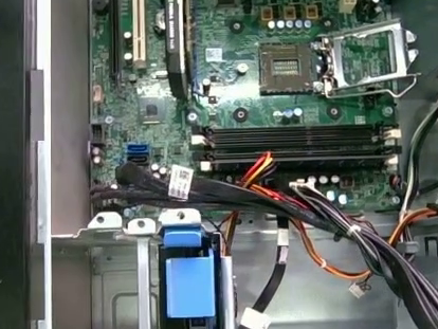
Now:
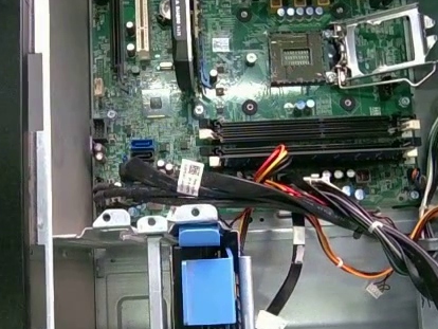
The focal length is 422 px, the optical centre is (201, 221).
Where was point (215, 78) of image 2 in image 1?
[208, 87]
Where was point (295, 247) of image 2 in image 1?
[279, 247]
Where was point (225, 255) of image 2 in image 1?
[207, 255]
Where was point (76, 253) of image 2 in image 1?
[74, 251]
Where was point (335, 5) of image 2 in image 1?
[324, 19]
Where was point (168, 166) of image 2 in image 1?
[162, 170]
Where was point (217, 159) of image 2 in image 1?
[208, 164]
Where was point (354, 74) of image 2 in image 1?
[340, 85]
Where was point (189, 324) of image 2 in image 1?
[172, 316]
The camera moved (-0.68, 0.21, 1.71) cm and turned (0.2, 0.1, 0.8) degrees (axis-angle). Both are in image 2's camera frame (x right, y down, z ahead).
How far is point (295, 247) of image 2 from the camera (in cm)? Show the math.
Same point in image 1: (279, 247)
Lens distortion: small
Corrected for the turn = (279, 247) rotated by (-0.2, -0.1, -0.8) degrees = (279, 247)
Disparity in x = 279 - 295 = -16 px
Pixels from centre = 279 - 201 = 78 px
Depth = (focal length * move right - pixels from centre * move ahead) / disparity = (422 * (-0.68) - 78 * 1.71) / (-16) = (-286.96 - 133.38) / (-16) = -420.34 / (-16) = 26.3 cm
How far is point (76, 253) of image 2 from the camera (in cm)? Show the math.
Same point in image 1: (74, 251)
Lens distortion: small
Corrected for the turn = (74, 251) rotated by (-0.2, -0.1, -0.8) degrees = (74, 254)
Disparity in x = 74 - 76 = -2 px, too small to triangulate
Depth by eye: about 27.3 cm
